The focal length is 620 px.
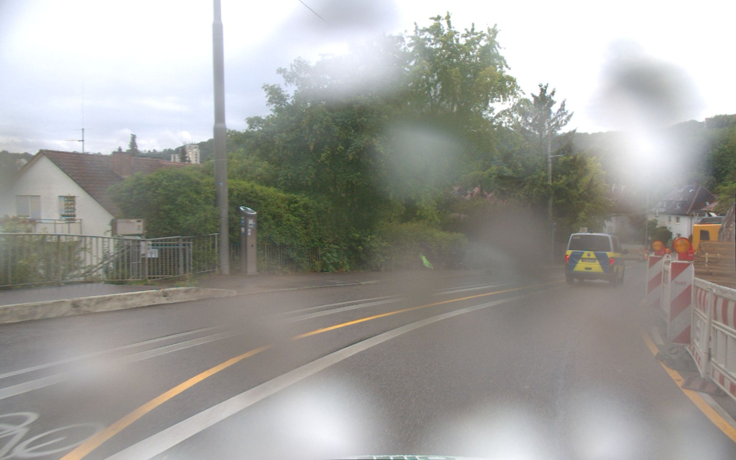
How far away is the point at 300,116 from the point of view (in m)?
23.1

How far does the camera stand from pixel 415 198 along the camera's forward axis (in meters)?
36.0

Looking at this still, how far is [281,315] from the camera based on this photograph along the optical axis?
10.6 m

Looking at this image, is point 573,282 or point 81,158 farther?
point 81,158

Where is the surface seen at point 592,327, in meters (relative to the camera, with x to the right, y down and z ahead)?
(3.81, 1.69, 10.80)

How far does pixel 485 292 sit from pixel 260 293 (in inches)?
248

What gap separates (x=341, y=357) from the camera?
23.9ft

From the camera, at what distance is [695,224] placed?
29104mm

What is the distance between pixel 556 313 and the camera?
41.8ft

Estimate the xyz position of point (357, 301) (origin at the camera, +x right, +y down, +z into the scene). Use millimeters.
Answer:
(-351, 1526, 13135)

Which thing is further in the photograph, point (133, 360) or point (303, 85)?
point (303, 85)

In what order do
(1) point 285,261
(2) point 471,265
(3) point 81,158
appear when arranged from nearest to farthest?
1. (1) point 285,261
2. (2) point 471,265
3. (3) point 81,158

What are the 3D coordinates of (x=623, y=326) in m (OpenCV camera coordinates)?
(4.42, 1.70, 10.96)

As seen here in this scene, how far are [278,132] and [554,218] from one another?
3111 centimetres

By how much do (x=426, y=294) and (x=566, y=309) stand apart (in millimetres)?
3441

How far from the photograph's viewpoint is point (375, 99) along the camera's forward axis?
21806 mm

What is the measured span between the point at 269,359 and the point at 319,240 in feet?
46.5

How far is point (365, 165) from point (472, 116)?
14.2 metres

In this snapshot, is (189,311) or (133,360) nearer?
(133,360)

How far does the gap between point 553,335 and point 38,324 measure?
7.53m

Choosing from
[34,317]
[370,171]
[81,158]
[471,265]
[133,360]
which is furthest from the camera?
[81,158]

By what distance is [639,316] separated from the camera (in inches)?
499

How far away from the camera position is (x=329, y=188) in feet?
73.2
